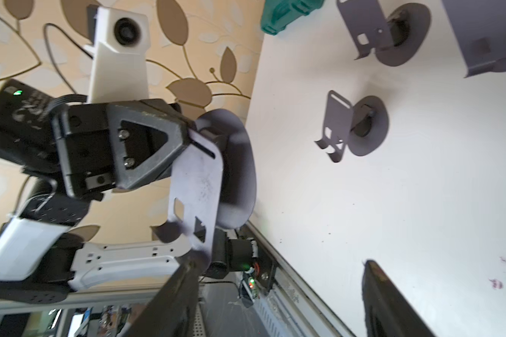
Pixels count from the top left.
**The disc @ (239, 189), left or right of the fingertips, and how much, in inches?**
1.1 inches left

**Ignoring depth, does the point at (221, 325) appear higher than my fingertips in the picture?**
no

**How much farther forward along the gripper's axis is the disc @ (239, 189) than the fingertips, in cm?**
8.0 centimetres

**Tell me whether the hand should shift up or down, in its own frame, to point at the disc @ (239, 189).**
down

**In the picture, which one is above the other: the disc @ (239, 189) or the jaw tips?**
the disc @ (239, 189)

